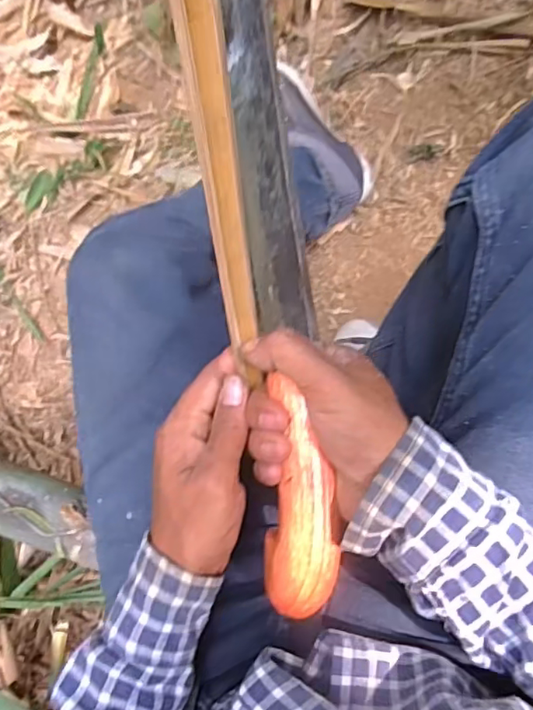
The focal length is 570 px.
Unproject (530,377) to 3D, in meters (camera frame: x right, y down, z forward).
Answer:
(0.141, 0.013, 0.297)

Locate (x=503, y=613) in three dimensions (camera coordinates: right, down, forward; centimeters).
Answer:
(12.4, 13.5, 27.2)

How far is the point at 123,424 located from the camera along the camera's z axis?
0.453 meters

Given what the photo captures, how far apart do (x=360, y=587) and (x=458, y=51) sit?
73.3 centimetres

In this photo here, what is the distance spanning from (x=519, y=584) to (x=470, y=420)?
0.329 ft

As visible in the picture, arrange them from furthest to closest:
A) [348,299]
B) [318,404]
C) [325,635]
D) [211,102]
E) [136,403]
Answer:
[348,299]
[136,403]
[325,635]
[318,404]
[211,102]

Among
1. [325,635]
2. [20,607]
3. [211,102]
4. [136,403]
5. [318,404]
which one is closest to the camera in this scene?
[211,102]

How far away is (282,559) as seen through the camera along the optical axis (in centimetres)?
31.1

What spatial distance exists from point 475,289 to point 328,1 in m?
0.844

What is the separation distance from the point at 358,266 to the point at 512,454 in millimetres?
582

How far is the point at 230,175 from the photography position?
262mm

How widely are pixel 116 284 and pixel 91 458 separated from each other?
0.476ft

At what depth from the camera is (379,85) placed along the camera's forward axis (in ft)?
2.985

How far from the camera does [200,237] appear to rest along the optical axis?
1.804 feet

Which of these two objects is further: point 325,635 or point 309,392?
point 325,635

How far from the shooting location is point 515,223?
0.298m

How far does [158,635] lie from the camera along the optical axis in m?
0.298

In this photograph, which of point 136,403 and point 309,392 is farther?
point 136,403

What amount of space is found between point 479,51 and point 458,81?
0.041 m

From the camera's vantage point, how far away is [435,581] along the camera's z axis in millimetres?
272

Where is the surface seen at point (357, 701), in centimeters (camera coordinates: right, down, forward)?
(5.0, 19.0, 28.5)

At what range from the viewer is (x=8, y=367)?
1098 millimetres

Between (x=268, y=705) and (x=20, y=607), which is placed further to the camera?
(x=20, y=607)
